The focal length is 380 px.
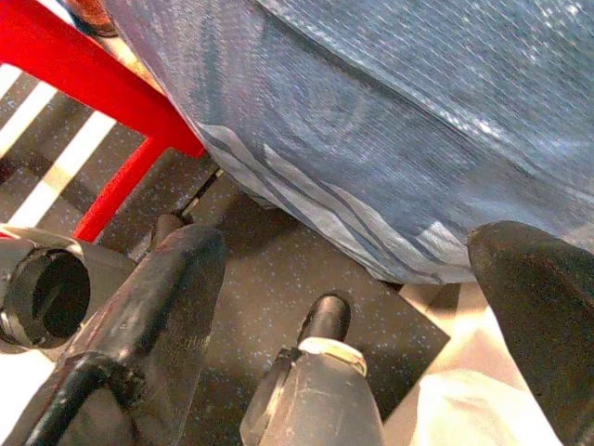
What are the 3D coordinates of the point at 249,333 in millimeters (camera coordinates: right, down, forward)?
(-84, 203, 664)

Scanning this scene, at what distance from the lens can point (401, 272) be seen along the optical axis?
366 mm

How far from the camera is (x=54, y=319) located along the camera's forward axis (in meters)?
0.308

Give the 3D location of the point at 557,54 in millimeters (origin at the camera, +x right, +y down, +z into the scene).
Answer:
(76, -48, 109)

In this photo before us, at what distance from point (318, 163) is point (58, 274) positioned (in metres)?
0.241

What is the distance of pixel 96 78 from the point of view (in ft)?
1.423

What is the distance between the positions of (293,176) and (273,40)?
13.3cm

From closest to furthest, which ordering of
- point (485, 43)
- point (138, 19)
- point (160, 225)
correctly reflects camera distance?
point (485, 43), point (138, 19), point (160, 225)

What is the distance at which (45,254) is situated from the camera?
309 millimetres

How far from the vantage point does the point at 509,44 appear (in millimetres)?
114

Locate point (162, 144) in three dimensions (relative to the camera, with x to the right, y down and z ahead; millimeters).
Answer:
(-205, -113, 573)

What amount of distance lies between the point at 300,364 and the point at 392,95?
0.188 metres

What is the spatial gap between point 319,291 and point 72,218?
0.477 m

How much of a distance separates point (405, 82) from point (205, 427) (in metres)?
0.698

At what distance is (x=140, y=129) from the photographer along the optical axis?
53.3 centimetres

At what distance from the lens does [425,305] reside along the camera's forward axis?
73.5 cm

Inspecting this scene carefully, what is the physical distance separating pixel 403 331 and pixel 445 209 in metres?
0.482

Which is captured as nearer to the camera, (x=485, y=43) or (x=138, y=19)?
(x=485, y=43)

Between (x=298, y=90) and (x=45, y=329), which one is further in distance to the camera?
(x=45, y=329)

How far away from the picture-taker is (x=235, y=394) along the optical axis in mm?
659

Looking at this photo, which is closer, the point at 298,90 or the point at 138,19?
the point at 298,90

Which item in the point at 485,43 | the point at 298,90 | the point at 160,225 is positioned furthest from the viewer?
the point at 160,225

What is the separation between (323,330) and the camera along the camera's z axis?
582 mm
